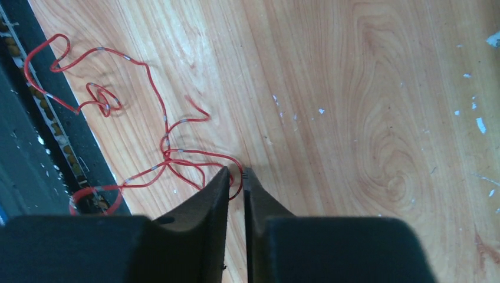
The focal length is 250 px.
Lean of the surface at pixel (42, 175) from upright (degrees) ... 89
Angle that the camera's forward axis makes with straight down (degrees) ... 17
